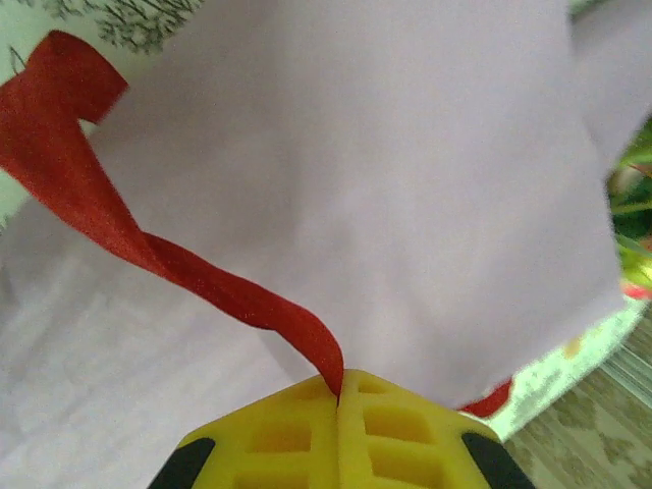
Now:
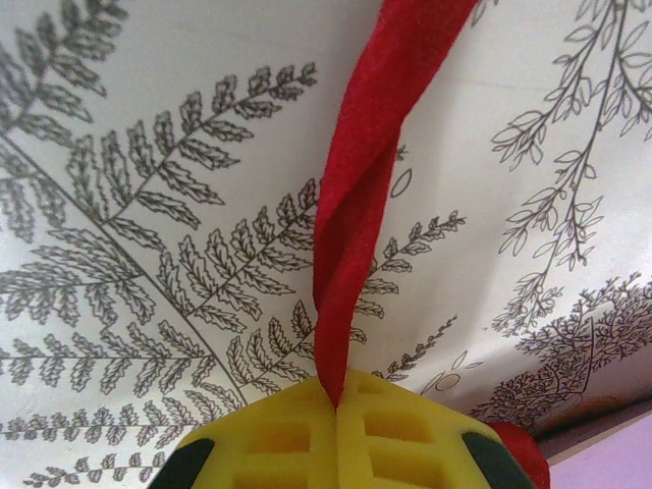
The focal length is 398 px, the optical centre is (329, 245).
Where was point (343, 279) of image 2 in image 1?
moved
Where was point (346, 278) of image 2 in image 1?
moved
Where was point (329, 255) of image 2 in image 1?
moved
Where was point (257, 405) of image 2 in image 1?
on the gripper
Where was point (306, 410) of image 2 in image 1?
on the gripper
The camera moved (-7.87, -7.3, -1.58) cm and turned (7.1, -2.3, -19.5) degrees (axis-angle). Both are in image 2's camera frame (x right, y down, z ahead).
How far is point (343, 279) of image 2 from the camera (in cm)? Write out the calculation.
Same point in image 1: it moved, so can't triangulate
Estimated depth ≈ 6.4 cm
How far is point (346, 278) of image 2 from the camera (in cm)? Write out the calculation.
Same point in image 1: it moved, so can't triangulate
Estimated depth ≈ 6.4 cm
